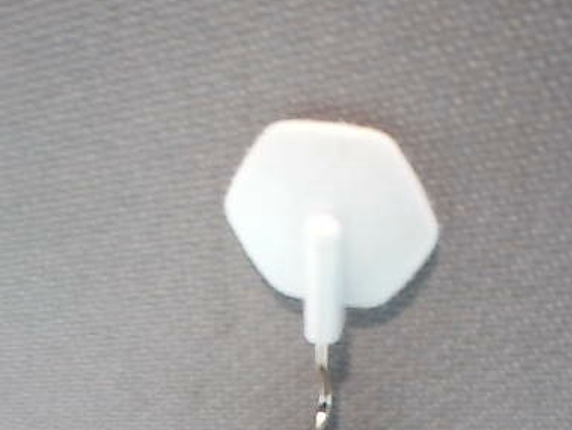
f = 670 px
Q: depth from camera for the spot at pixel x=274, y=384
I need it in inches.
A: 4.9 inches
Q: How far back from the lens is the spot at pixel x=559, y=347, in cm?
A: 10.3 centimeters
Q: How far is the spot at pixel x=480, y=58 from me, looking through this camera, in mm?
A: 85 millimeters
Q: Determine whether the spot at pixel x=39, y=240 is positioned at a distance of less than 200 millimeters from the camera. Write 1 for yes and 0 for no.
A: 1
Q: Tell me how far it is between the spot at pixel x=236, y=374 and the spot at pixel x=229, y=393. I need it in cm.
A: 0.6 centimeters
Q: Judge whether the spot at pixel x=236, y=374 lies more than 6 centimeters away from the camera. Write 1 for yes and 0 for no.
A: 1
